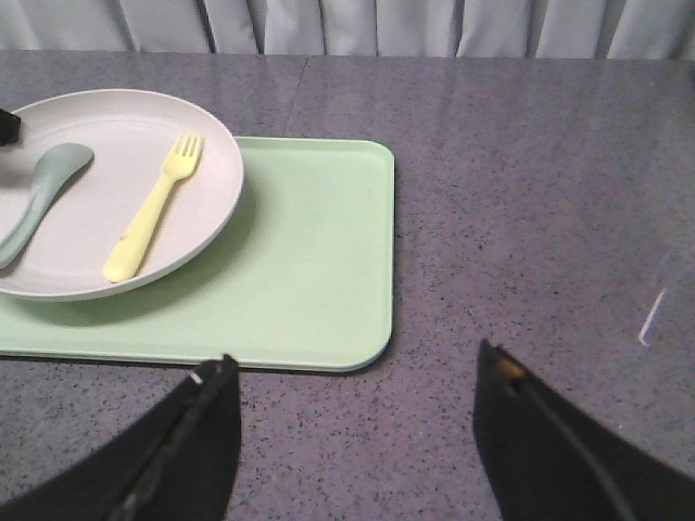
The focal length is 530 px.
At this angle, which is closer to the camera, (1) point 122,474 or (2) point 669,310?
(1) point 122,474

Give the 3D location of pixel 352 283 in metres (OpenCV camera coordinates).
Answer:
(0.006, 0.027, 0.396)

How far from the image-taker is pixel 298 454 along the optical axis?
0.304 m

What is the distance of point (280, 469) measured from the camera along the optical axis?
298mm

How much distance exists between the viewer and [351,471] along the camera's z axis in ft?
0.973

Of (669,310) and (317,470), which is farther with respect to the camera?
(669,310)

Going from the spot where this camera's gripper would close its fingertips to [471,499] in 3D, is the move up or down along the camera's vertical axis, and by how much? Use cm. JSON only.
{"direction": "down", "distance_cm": 10.1}

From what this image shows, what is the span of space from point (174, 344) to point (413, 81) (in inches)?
17.19

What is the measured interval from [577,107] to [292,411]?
0.465 metres

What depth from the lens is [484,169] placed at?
50.6cm

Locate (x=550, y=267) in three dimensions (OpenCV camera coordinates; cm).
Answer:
(15.7, 1.5, 41.0)

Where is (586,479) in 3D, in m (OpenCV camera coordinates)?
(0.031, 0.029, 0.068)

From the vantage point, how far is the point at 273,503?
0.285 metres

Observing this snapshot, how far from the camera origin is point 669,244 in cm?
42.6

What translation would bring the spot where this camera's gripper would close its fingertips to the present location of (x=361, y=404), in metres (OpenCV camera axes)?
(0.007, 0.063, 0.210)

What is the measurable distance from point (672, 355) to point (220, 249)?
327 millimetres

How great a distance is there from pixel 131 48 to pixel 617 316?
0.673 m

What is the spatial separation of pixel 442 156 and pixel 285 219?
0.580ft

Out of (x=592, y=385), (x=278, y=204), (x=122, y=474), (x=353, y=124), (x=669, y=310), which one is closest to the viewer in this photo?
(x=122, y=474)

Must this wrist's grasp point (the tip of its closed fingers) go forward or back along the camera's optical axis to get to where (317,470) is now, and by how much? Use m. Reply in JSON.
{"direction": "forward", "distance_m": 0.181}

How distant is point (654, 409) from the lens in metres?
0.321

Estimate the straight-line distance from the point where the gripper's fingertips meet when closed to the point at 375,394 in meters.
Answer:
0.223

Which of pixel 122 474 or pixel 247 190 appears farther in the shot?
pixel 247 190

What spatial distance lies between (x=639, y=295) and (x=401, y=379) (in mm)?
188

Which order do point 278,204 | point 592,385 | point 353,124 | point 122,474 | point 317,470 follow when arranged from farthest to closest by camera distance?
point 353,124, point 278,204, point 592,385, point 317,470, point 122,474

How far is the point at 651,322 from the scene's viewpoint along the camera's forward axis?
36.9 cm

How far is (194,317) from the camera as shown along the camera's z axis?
1.228 feet
